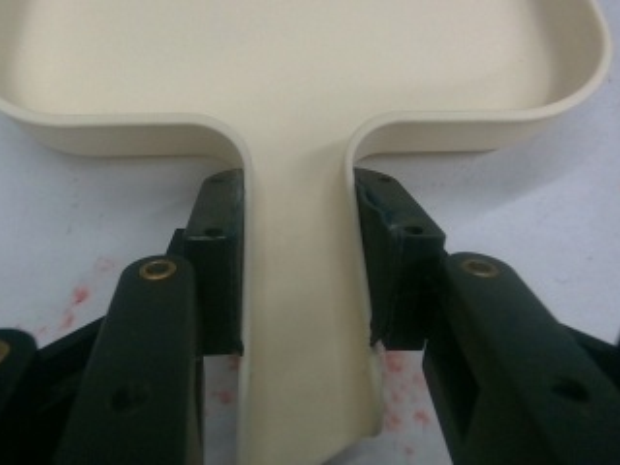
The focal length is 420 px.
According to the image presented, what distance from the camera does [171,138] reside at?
98mm

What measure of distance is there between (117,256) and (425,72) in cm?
10.1

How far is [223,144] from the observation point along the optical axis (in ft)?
0.32

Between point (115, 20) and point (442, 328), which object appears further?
point (115, 20)

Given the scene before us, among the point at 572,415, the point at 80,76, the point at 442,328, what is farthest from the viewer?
the point at 80,76

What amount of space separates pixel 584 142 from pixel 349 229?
0.09m

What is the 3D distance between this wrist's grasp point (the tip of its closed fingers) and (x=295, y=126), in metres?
0.02

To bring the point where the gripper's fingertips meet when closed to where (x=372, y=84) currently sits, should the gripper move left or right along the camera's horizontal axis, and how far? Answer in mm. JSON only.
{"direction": "right", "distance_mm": 22}

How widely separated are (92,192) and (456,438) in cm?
11.1

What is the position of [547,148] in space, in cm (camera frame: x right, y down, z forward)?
(7.2, -2.6, 13.5)

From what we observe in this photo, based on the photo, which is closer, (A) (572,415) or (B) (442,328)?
(A) (572,415)

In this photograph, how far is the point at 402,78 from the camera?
0.391 ft

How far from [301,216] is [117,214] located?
0.183 feet

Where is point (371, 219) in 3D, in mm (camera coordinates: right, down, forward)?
(12, -3, 86)

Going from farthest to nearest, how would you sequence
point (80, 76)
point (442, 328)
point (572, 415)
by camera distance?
point (80, 76) → point (442, 328) → point (572, 415)

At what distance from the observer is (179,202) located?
0.379ft

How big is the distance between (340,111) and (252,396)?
75 millimetres

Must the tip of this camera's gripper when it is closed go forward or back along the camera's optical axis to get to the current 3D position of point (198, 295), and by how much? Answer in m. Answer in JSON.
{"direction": "back", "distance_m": 0.036}

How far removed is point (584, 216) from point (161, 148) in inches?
4.74

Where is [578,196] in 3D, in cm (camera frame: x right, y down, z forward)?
(7.9, -1.1, 13.0)

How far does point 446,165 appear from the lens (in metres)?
0.12

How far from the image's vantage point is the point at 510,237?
0.12 meters

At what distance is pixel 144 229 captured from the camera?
0.384 feet

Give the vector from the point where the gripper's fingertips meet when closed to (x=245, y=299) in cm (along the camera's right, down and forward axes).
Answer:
(-1.0, 1.9, -1.9)

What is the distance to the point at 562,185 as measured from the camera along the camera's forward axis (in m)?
0.13

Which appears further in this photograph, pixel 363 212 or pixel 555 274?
pixel 555 274

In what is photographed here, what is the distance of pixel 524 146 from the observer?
0.440ft
